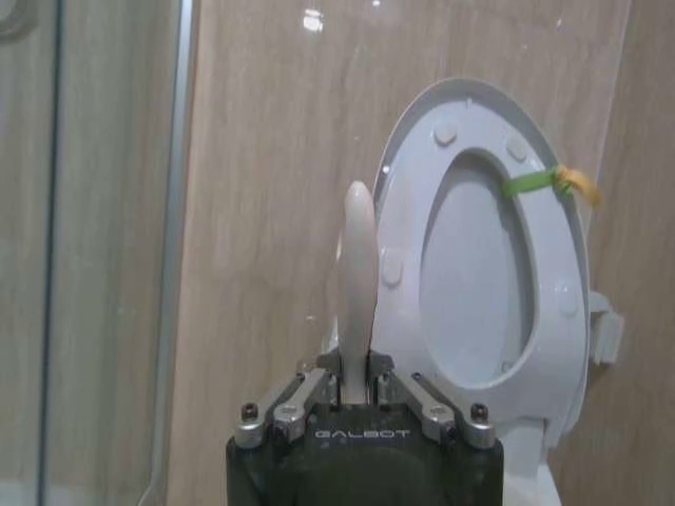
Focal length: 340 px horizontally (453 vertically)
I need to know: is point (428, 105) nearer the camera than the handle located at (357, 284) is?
No.

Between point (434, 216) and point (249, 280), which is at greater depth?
Point (249, 280).

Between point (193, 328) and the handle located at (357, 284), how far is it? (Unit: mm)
812 millimetres.

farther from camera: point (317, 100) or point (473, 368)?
Point (317, 100).

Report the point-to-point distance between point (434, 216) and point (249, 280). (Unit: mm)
494 millimetres.

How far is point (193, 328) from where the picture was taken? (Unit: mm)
885 millimetres.

